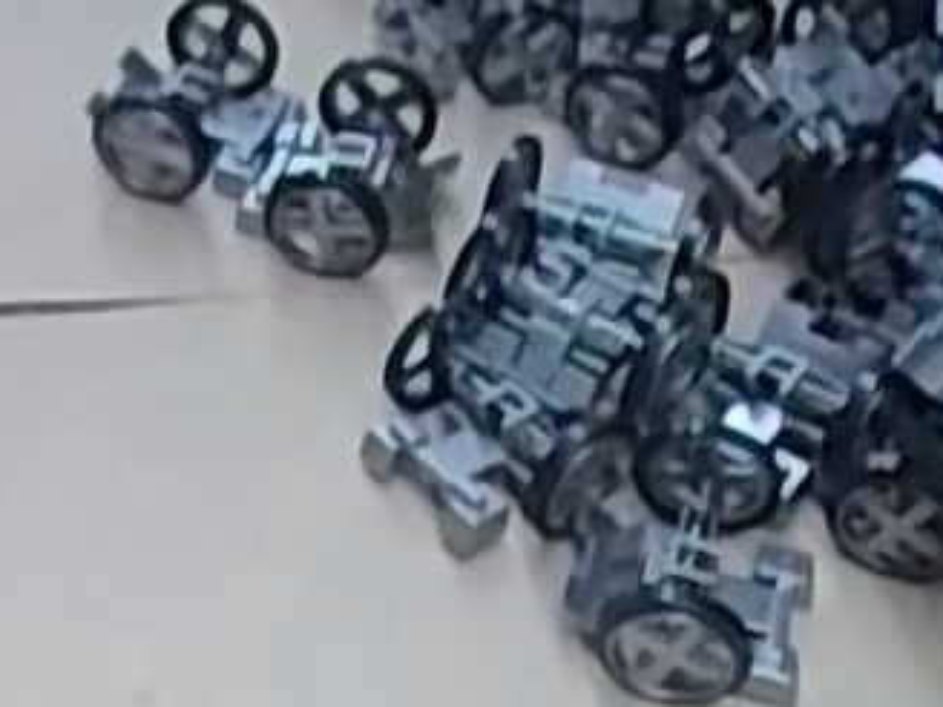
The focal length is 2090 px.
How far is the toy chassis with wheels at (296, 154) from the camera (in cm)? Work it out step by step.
Edges: (91, 98), (432, 235)
Physical size ≈ 8.4 cm
Size in the image = √((432 − 91)² + (235 − 98)²) = 367 px
Distance = focal length × physical size ÷ size in the image = 2090 × 8.4 ÷ 367 = 47.8 cm
